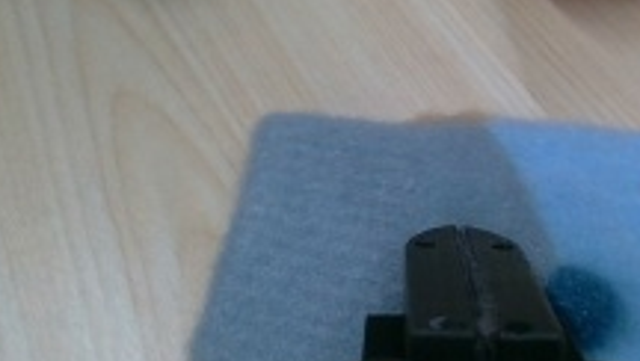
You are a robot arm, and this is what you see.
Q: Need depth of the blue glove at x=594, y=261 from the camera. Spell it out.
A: Ten centimetres
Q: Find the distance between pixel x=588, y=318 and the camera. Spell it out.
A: Nine centimetres
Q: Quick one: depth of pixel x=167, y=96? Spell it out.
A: Sixteen centimetres
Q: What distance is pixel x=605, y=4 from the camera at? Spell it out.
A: Fifteen centimetres
